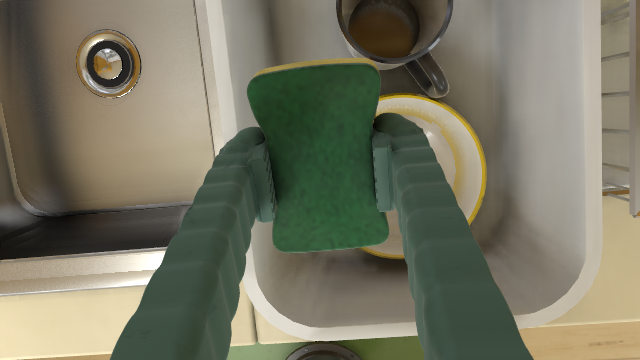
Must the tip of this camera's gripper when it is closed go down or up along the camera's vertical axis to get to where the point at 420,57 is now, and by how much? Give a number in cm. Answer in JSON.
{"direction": "up", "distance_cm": 8.0}

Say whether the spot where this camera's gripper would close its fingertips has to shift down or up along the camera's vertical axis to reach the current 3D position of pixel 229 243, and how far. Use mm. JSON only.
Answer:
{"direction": "down", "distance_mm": 31}

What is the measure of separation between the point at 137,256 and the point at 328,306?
0.721ft

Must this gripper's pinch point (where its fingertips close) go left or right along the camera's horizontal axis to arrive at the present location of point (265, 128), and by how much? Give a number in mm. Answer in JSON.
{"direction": "left", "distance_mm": 28}

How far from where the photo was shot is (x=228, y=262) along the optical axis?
0.137m

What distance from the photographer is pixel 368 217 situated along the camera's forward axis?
228 millimetres

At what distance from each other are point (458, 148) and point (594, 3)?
146mm

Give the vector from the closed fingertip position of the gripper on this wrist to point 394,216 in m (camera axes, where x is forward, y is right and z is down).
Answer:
(0.182, 0.069, 0.045)

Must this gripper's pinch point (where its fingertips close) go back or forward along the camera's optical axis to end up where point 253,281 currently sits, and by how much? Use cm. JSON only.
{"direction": "forward", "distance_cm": 9.1}

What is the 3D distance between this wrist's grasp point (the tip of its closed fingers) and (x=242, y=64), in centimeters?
13.4

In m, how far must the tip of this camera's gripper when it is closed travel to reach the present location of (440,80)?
0.144

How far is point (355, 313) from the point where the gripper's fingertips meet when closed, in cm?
15.8

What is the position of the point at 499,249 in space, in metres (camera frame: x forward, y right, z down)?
(0.398, 0.162, 0.063)

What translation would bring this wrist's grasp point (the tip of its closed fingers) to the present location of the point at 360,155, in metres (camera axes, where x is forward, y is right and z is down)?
(-0.019, 0.018, -0.002)

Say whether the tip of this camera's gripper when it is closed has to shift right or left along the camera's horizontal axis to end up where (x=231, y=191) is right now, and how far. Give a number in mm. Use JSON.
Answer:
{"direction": "left", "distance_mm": 36}

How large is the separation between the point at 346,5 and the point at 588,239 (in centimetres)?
24.8

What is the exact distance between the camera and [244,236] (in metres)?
0.173

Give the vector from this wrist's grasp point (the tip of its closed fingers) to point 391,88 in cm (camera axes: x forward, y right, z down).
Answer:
(17.9, 6.5, -7.5)

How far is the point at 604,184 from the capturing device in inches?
16.08

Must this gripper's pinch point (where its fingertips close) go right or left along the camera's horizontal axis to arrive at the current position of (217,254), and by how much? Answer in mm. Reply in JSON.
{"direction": "left", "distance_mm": 32}
